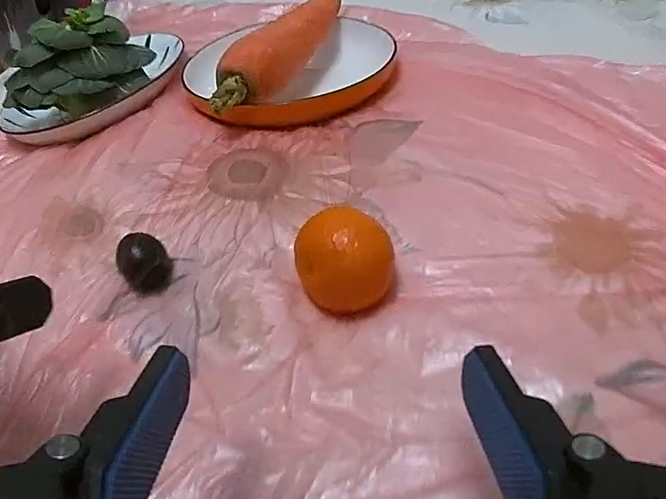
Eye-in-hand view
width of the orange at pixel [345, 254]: 1.6 in.
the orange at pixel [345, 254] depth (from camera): 7.3 in.
